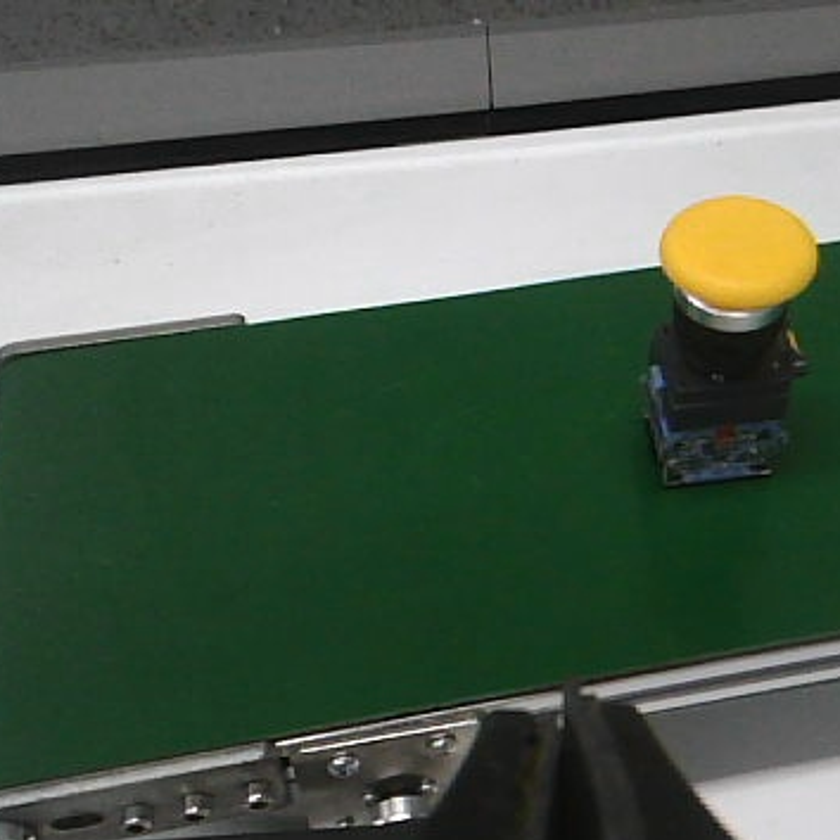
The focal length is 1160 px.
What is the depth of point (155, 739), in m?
0.282
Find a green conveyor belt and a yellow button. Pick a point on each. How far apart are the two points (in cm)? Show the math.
Green conveyor belt: pixel (312, 523), depth ≈ 32.3 cm
Yellow button: pixel (734, 250), depth ≈ 27.3 cm
Gap across the image ≈ 12.7 cm
Depth gap = 32.3 - 27.3 = 5.0 cm
Total distance = sqrt(gap across the image^2 + depth gap^2) = sqrt(12.7^2 + 5.0^2) = 13.6 cm
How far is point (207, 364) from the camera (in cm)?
36.0
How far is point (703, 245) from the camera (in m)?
0.274
